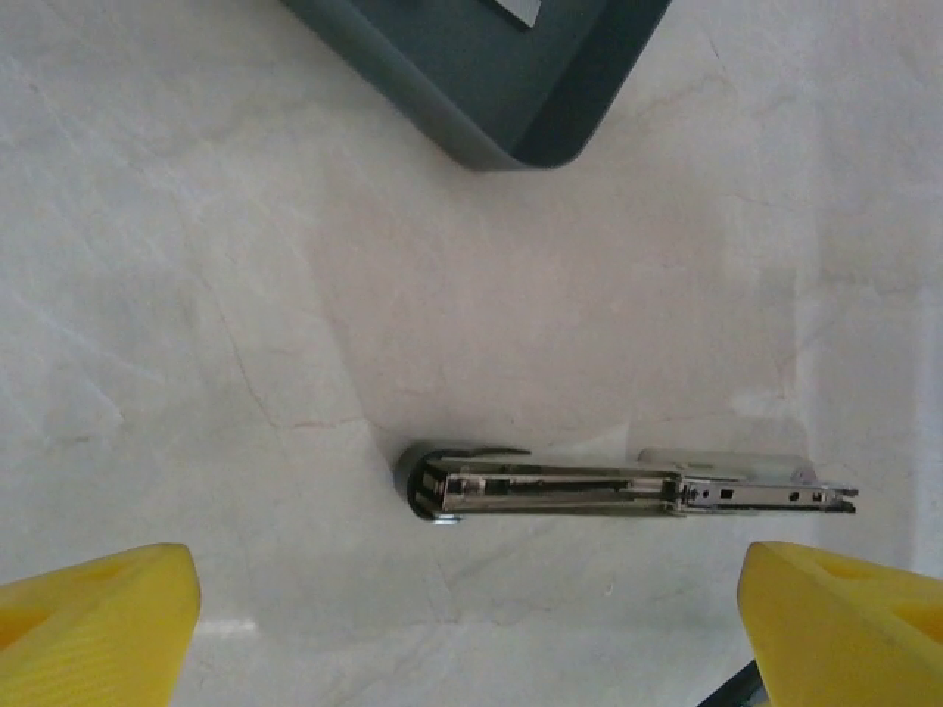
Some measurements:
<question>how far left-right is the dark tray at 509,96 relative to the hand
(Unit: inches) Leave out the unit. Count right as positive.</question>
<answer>+0.7</answer>
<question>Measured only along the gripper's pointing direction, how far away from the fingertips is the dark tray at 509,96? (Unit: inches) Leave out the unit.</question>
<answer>7.6</answer>
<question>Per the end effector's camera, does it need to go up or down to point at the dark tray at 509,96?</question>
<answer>up</answer>
